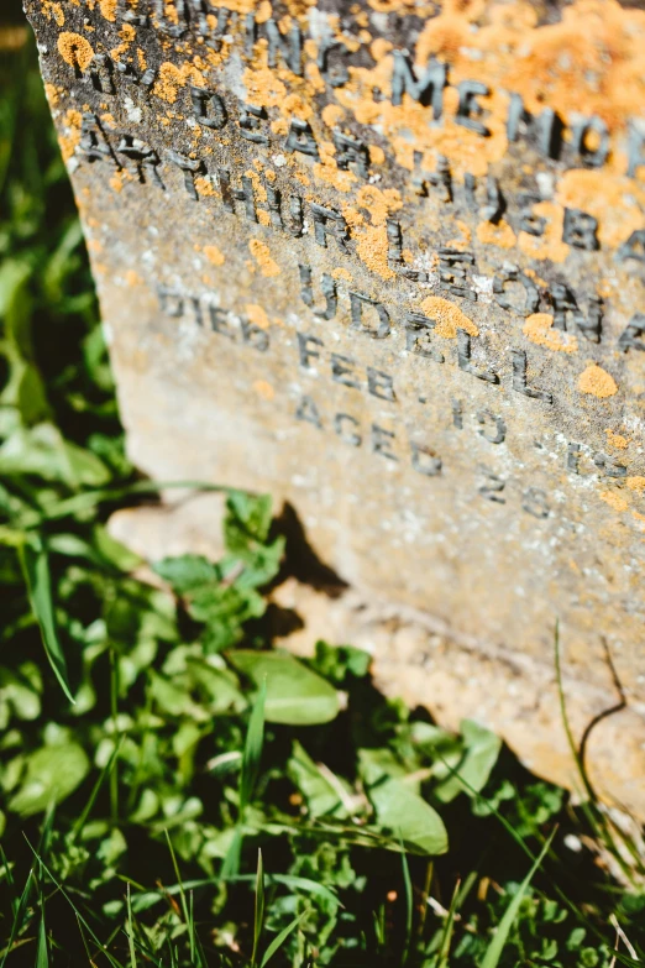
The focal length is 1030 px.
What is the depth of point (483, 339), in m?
0.563
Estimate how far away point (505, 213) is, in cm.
51.2
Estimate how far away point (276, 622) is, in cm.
76.9
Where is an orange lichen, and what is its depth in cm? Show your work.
Position in the image: (375, 229)
Edges: (371, 186), (381, 277)
Size in the image = √((381 − 371)² + (277 − 186)²) = 92 px
True size ≈ 5.0 cm
Depth = focal length × true size ÷ size in the image = 1030 × 5.0 ÷ 92 = 56.0 cm
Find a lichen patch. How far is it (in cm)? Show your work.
Position in the image: (447, 318)
Edges: (423, 301), (477, 335)
Size in the image = √((477 − 423)² + (335 − 301)²) = 64 px
True size ≈ 3.6 cm
Depth = focal length × true size ÷ size in the image = 1030 × 3.6 ÷ 64 = 57.9 cm
